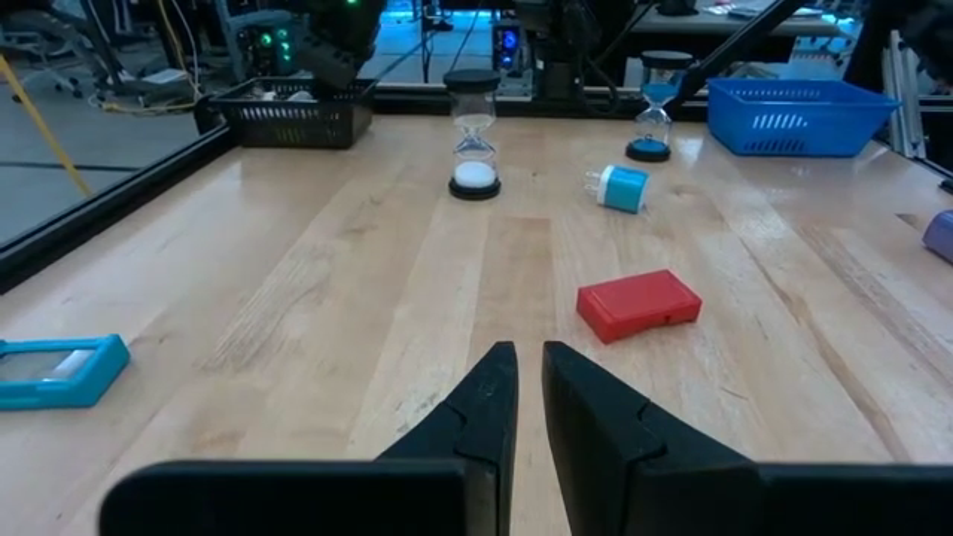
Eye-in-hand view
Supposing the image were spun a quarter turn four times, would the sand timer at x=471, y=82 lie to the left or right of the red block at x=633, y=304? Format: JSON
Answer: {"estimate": "left"}
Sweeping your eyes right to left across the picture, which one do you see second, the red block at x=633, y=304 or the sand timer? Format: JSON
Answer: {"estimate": "the sand timer"}
